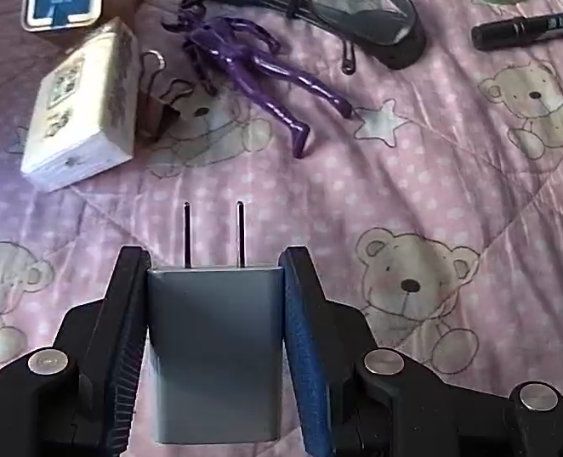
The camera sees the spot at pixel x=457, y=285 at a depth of 201mm.
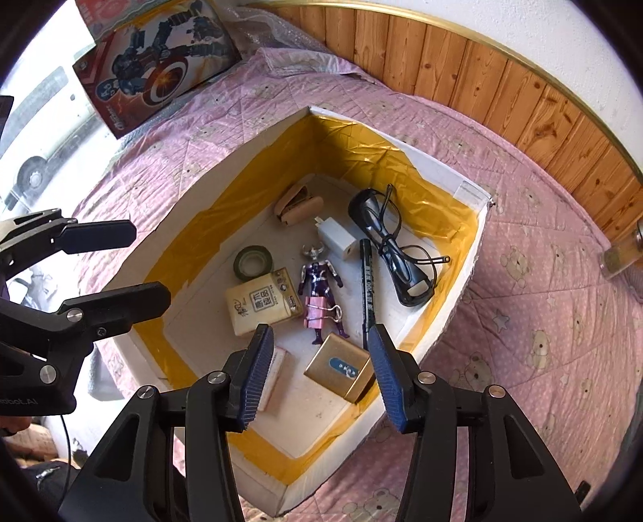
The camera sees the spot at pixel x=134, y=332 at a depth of 171mm.
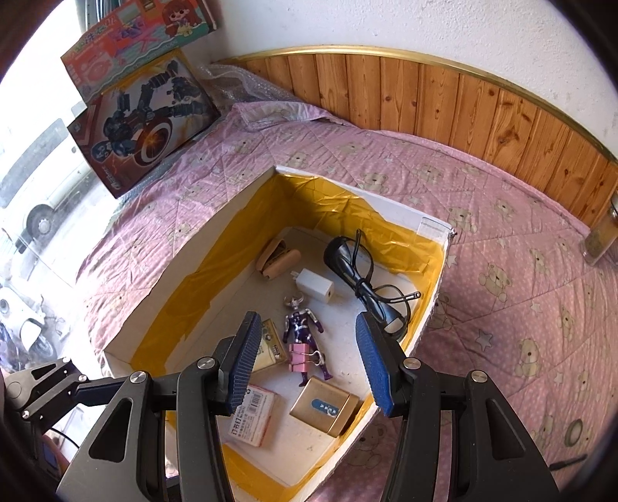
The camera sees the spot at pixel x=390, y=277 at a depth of 305mm.
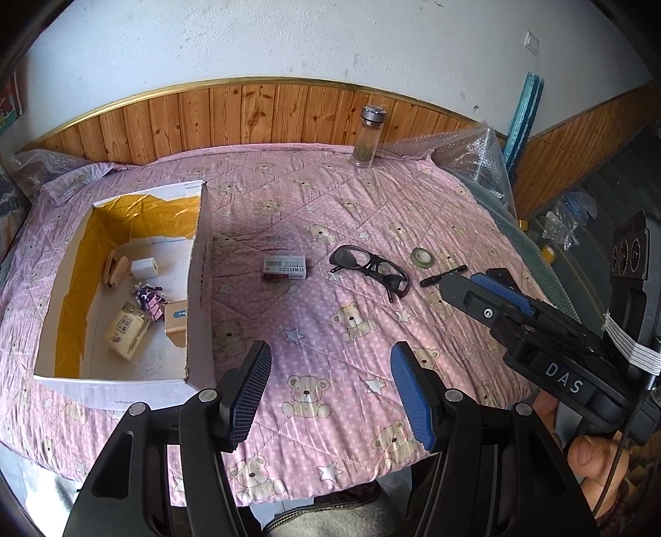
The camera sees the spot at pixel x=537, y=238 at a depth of 1221mm.
